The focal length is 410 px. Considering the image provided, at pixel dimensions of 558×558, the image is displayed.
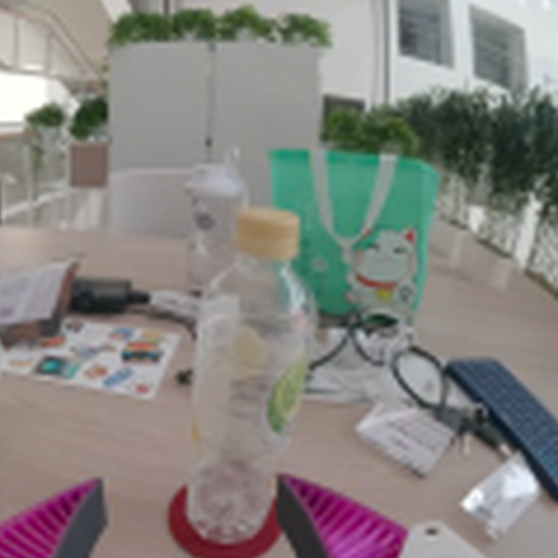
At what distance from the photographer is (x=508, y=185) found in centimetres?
300.4

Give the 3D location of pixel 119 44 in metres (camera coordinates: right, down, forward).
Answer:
(-1.103, -1.861, 2.619)

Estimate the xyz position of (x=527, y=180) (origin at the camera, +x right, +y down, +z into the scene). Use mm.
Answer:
(2024, -823, 2725)

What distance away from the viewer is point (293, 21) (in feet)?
8.675

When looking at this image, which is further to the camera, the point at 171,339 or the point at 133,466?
the point at 171,339

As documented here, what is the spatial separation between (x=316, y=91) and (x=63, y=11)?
491.1cm

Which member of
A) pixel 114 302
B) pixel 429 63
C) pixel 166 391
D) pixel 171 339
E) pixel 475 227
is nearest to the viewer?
pixel 166 391

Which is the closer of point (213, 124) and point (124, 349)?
point (124, 349)

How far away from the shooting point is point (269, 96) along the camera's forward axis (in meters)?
2.751

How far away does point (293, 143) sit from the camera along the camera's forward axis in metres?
2.859

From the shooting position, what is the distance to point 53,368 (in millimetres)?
415

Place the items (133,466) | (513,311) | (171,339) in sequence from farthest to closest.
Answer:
(513,311) > (171,339) > (133,466)

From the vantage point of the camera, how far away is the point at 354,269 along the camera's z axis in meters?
0.614

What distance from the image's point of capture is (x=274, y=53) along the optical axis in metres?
2.648

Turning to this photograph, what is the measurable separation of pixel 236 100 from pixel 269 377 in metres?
2.921

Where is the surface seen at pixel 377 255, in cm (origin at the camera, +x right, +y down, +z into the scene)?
(14.8, -3.7, 60.2)

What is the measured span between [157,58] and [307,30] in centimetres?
113.0

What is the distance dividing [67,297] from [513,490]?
595 millimetres

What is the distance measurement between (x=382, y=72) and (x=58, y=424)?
7165 millimetres

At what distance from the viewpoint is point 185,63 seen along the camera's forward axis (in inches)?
105.13

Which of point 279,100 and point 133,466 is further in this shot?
point 279,100

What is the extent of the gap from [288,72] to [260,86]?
0.232 metres

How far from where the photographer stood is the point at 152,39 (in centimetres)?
265.1
